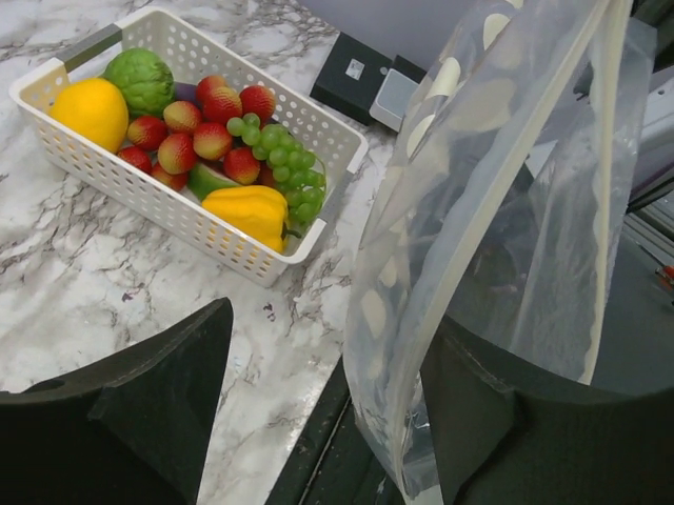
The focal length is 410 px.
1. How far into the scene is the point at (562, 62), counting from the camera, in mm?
86 mm
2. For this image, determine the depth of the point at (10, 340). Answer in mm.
337 mm
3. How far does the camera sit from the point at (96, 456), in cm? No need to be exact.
7 cm
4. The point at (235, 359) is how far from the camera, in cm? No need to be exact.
40 cm
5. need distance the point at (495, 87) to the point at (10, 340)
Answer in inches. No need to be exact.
16 in
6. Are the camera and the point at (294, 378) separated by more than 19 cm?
Yes
